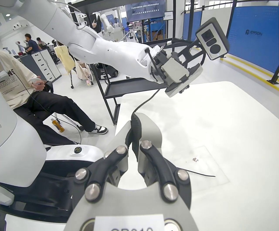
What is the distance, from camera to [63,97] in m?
0.752

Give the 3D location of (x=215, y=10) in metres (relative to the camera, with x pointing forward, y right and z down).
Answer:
(1.484, 1.239, -1.561)

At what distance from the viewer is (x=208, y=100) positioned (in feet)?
1.416

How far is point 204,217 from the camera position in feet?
0.637

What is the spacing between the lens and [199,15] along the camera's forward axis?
1.687 metres

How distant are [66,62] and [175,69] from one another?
5.746 feet

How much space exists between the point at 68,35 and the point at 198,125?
1.756ft

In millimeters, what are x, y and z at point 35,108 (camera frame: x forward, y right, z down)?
(727, -712, -25)

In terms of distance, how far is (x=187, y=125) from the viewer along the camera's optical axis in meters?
0.363

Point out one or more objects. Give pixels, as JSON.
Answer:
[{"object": "clear sheet", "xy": [213, 166]}, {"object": "zip tie", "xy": [142, 103]}]

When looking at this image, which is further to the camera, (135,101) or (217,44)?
(135,101)

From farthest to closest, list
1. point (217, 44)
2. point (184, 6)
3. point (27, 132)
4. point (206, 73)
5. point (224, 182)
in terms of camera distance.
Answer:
point (184, 6) → point (206, 73) → point (27, 132) → point (224, 182) → point (217, 44)

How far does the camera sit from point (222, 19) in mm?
1450

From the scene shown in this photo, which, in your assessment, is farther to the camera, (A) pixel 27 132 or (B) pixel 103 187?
(A) pixel 27 132

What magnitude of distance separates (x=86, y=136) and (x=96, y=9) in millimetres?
926

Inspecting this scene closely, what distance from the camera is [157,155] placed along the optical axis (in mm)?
73

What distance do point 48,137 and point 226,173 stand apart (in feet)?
2.825

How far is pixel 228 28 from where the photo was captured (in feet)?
4.597
